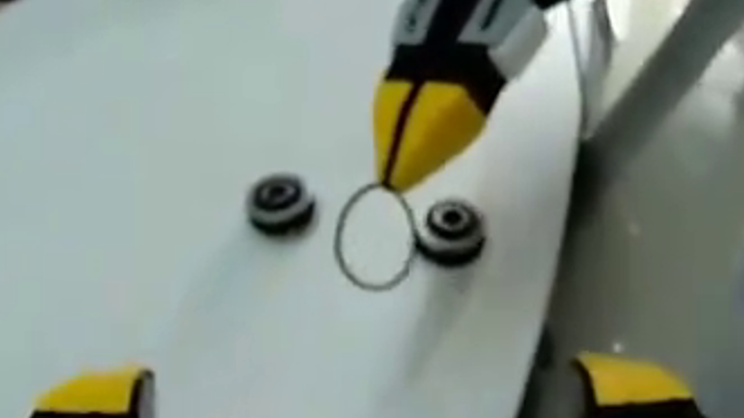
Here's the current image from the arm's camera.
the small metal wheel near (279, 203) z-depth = 28.5 centimeters
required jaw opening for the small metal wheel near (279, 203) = 4.2 centimeters
